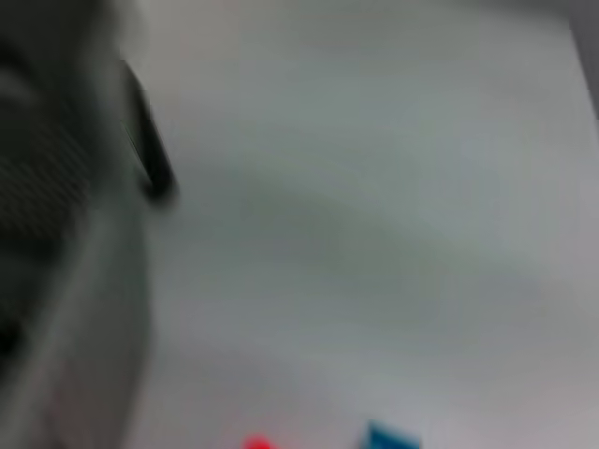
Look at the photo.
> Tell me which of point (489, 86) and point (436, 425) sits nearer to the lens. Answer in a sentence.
Of point (436, 425) and point (489, 86), the one nearer the lens is point (436, 425).
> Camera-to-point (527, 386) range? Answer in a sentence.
The camera depth at point (527, 386) is 34.3 cm.
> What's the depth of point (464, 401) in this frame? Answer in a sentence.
Point (464, 401) is at a depth of 33.3 cm.
